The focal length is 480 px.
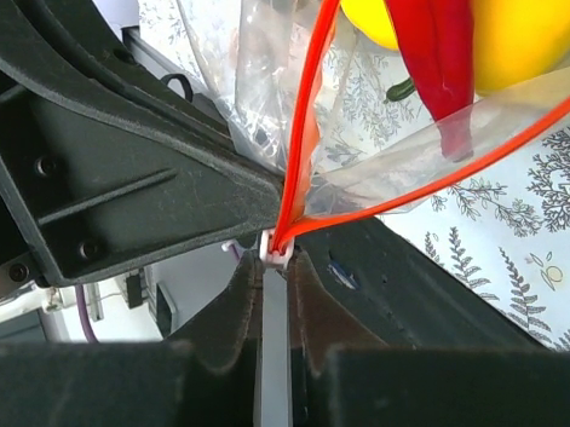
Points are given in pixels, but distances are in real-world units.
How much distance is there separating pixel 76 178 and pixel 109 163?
0.049 feet

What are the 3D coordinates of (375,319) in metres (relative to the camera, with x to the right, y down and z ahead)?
(0.065, 0.076, 0.341)

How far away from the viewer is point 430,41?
12.7cm

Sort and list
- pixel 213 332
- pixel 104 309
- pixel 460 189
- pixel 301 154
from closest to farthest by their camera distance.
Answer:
1. pixel 213 332
2. pixel 301 154
3. pixel 460 189
4. pixel 104 309

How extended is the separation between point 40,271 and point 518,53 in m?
0.160

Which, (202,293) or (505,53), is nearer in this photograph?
(505,53)

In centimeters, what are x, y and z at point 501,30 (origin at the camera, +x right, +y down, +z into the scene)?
(5.7, -4.8, 12.3)

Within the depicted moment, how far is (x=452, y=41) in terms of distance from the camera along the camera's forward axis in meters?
0.125

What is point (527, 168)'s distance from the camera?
21.6 centimetres

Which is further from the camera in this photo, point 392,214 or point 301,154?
point 392,214

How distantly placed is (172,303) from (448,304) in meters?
0.606

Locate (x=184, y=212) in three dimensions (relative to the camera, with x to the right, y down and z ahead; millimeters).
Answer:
(-30, 0, 142)

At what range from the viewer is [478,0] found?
12.0 cm

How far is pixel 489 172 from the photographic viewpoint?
23.3cm

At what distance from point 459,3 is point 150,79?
3.78 inches

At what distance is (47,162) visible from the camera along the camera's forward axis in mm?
148

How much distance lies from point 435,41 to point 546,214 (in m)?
0.126

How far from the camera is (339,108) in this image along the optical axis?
0.301 metres

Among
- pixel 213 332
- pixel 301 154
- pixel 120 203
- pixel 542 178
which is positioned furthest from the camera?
pixel 542 178

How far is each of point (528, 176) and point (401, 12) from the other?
12.8 centimetres

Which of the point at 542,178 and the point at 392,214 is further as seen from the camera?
the point at 392,214

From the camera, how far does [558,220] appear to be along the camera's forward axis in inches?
8.29

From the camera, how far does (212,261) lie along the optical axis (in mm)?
593
